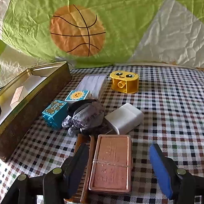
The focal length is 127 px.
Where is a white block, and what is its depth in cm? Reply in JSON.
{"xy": [124, 118], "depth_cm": 17.5}
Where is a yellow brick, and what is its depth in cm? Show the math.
Location: (124, 82)
Endpoints: (111, 81), (138, 83)
Size in the image = √((138 - 111)² + (83 - 81)²) = 27 px
Actual size ≈ 5.6 cm
Distance = focal length × actual size / size in the image = 127 × 5.6 / 27 = 26.3 cm
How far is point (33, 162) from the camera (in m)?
0.146
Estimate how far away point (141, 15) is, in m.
0.234
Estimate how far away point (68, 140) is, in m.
0.176
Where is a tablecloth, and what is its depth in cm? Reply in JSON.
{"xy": [199, 115], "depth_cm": 19.0}
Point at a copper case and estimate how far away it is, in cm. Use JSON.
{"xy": [110, 165], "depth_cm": 12.7}
